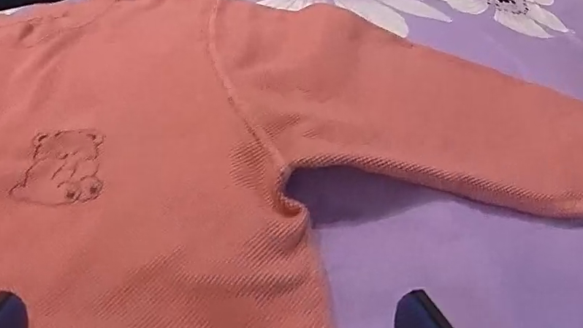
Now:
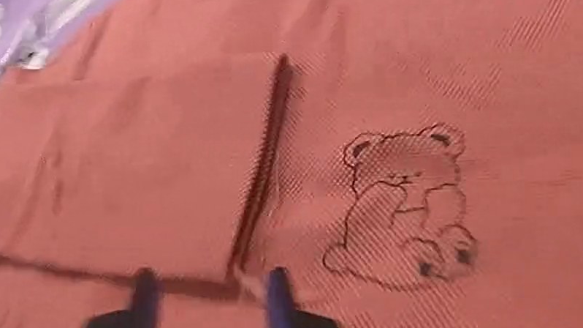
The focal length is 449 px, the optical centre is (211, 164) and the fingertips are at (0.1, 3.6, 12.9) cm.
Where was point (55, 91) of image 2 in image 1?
out of view
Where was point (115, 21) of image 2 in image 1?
out of view
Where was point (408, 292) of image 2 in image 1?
[58, 207]
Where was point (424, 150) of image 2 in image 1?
[80, 141]
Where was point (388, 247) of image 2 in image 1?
[49, 186]
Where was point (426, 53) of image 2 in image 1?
[99, 93]
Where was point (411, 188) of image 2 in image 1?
[69, 159]
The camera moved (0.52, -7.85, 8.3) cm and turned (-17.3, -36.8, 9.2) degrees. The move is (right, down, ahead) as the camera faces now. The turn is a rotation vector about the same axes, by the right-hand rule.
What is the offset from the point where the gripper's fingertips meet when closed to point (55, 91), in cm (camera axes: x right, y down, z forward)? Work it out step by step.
Same point in image 1: out of view, so can't triangulate
Depth by eye ≈ 28.9 cm
Right of the camera ≈ -10.5 cm
Down from the camera ≈ -4.9 cm
Offset = (right, down, depth) − fingertips = (-10.5, -4.9, 28.9) − (0.1, 3.6, 12.9) = (-10.6, -8.5, 16.0) cm
Between the fingers? no
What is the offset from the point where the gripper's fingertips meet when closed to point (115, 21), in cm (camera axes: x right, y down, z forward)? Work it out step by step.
Same point in image 1: out of view, so can't triangulate
Depth by eye ≈ 28.9 cm
Right of the camera ≈ -6.5 cm
Down from the camera ≈ -9.6 cm
Offset = (right, down, depth) − fingertips = (-6.5, -9.6, 28.9) − (0.1, 3.6, 12.9) = (-6.6, -13.2, 16.0) cm
Between the fingers? no
